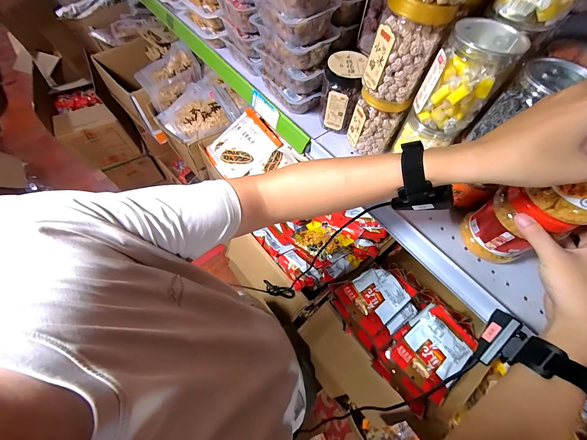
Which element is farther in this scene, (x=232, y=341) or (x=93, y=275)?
(x=232, y=341)

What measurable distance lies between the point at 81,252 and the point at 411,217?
0.45m

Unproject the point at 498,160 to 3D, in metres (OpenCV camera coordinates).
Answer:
(0.191, -0.055, 0.232)

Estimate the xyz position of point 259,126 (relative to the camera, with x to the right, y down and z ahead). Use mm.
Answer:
(-124, -341, 905)

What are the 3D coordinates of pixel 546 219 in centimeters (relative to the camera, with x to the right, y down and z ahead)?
(31.8, -0.1, 31.3)

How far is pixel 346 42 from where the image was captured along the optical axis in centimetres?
50.4

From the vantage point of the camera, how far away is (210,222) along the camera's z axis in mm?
297

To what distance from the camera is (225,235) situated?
0.32 meters

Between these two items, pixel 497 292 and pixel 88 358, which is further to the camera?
pixel 497 292

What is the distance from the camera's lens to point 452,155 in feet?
0.84

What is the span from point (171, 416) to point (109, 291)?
0.11m

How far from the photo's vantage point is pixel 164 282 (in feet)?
0.88

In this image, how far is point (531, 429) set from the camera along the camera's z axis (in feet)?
0.76

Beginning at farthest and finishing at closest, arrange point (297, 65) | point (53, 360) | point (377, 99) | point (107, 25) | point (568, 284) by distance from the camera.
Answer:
point (107, 25) > point (297, 65) > point (377, 99) > point (568, 284) > point (53, 360)

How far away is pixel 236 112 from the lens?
3.334 feet

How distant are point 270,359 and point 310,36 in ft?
1.79

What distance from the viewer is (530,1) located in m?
0.29

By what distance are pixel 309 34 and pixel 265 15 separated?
10.2 cm

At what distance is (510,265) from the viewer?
0.41 meters

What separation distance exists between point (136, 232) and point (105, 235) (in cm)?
2.6

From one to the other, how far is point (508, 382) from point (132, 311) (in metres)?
0.39

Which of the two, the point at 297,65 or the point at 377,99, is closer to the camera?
the point at 377,99

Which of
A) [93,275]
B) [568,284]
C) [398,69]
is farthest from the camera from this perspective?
[398,69]
